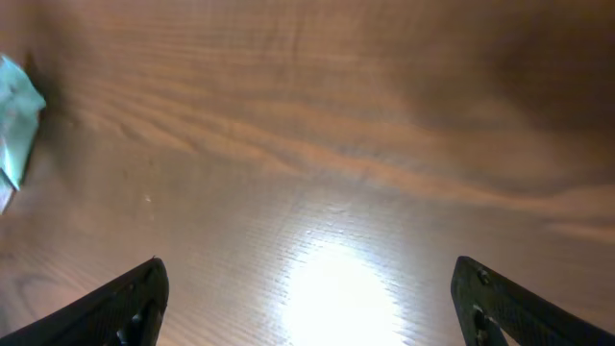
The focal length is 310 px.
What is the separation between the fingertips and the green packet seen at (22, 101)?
Roughly 42.2 centimetres.

